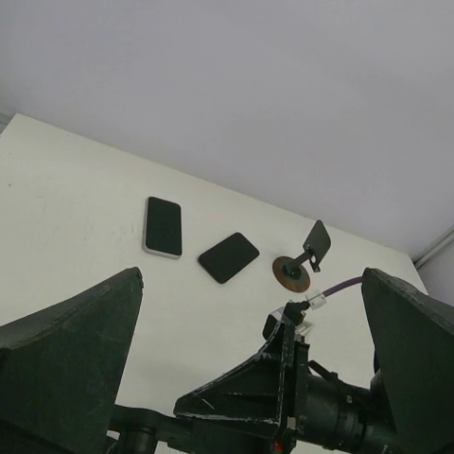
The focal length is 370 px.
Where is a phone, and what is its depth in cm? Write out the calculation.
Location: (164, 213)
Endpoints: (145, 226), (181, 228)
Span in the image = √((181 - 145)² + (228 - 226)²) = 36 px
True span ≈ 6.9 cm
Distance from the camera = focal length · true span / span in the image = 370 · 6.9 / 36 = 70.9 cm
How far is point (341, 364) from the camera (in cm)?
71.0
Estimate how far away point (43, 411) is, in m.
0.081
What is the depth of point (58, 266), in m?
0.558
